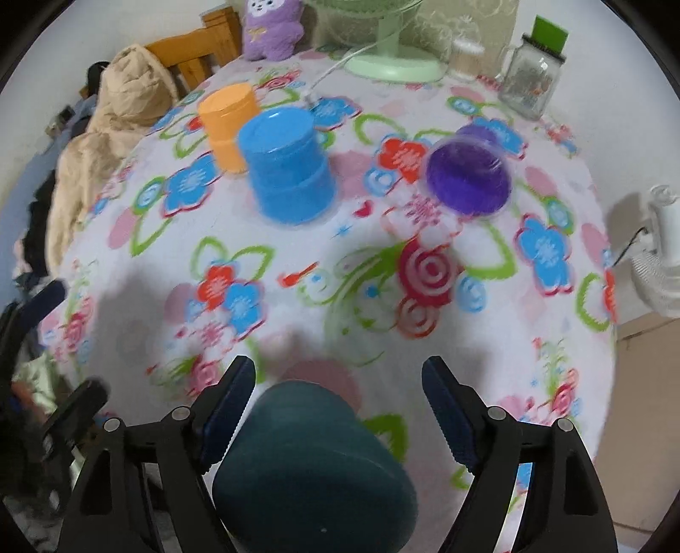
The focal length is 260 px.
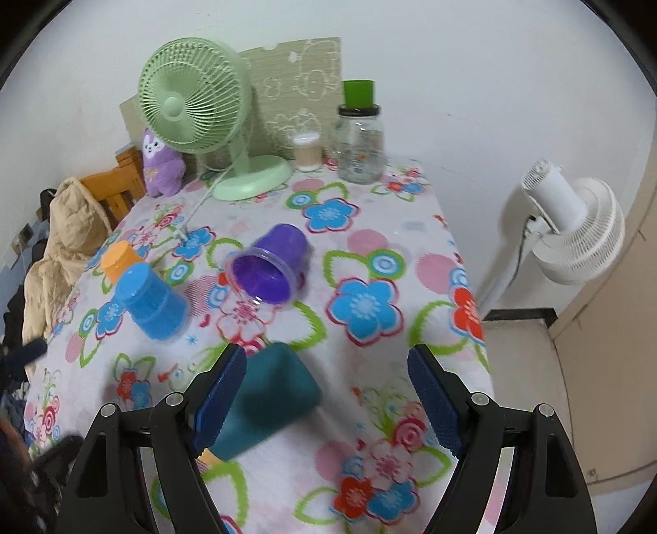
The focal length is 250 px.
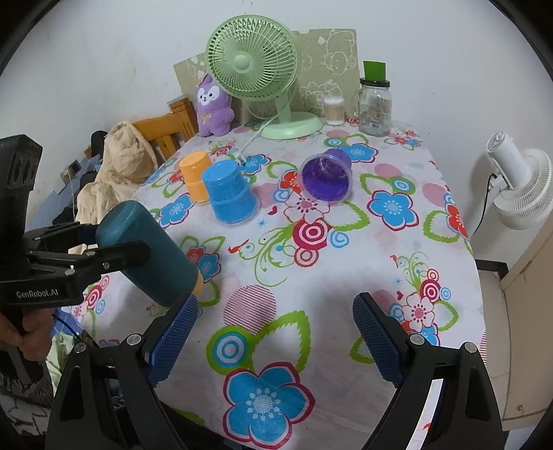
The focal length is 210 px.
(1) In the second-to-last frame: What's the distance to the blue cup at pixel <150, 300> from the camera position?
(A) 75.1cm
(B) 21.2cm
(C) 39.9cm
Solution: B
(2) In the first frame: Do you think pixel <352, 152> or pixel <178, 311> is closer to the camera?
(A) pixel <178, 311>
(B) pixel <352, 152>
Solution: A
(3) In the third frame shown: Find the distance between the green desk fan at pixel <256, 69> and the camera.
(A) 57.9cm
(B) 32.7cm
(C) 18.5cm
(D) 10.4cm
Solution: B
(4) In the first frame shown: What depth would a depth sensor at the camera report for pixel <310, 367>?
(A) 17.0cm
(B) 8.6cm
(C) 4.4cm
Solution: A
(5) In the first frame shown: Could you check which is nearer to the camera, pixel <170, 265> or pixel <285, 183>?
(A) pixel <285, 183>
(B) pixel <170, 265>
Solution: A
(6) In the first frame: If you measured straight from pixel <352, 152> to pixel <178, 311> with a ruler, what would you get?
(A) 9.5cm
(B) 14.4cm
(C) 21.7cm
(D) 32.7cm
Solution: C
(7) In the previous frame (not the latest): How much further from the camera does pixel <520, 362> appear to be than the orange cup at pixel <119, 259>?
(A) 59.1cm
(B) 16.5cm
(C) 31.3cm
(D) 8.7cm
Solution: A
